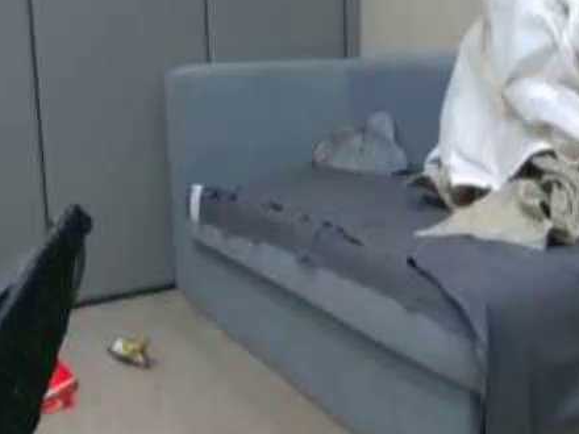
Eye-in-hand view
The 3D distance between the point at x=540, y=305 and the point at x=457, y=99 comes to 61 centimeters.
The depth of the point at x=219, y=163 is 182 centimeters.
The actual distance between the point at x=219, y=163 and the point at x=21, y=203 is close to 54 centimeters.
The real-world distance between the point at x=155, y=105 and the point at x=142, y=99 is approximately 4 centimeters.
